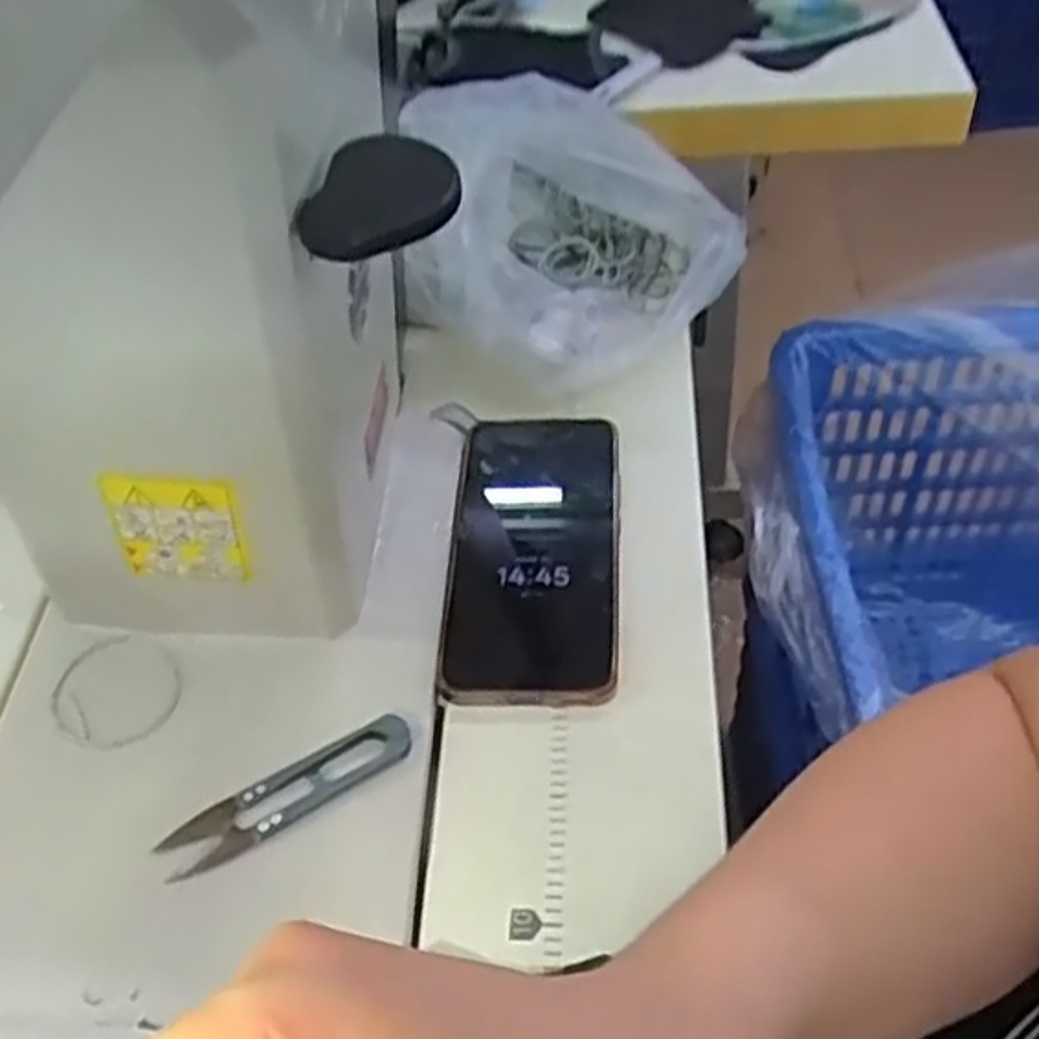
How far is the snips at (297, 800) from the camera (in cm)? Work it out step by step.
Opposite edges: (156, 853), (407, 722)
Actual size ≈ 11.1 cm
Size in the image = √((407 − 156)² + (853 − 722)²) = 283 px
Focal length ≈ 1040 px
Depth = focal length × actual size ÷ size in the image = 1040 × 11.1 ÷ 283 = 40.8 cm
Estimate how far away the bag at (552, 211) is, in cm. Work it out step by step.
Opposite edges: (404, 254), (746, 254)
Actual size ≈ 18.8 cm
Size in the image = 746 − 404 = 342 px
Depth = focal length × actual size ÷ size in the image = 1040 × 18.8 ÷ 342 = 57.2 cm
